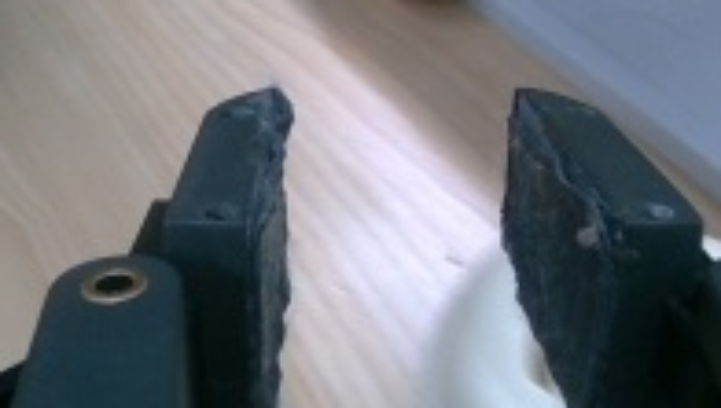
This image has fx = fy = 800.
Need depth of the spot at pixel (377, 229) from the camera.
Options: 0.13 meters | 0.24 meters
0.24 meters
the camera and the spot at pixel (487, 134) more than 0.1 meters apart?
Options: Yes | No
Yes
Is it the spot at pixel (34, 45) or the spot at pixel (590, 373) that's closer to the camera?
Options: the spot at pixel (34, 45) | the spot at pixel (590, 373)
the spot at pixel (590, 373)
Is the spot at pixel (130, 340) at a shallower depth than the spot at pixel (299, 68)?
Options: No | Yes
Yes
Please report the distance between the lens and the spot at pixel (417, 178).
Options: 0.46 meters | 0.24 meters
0.24 meters
How far apart, point to point, are the spot at pixel (487, 134) and the spot at pixel (130, 340)?
Options: 0.05 meters | 0.20 meters | 0.39 meters | 0.10 meters
0.20 meters
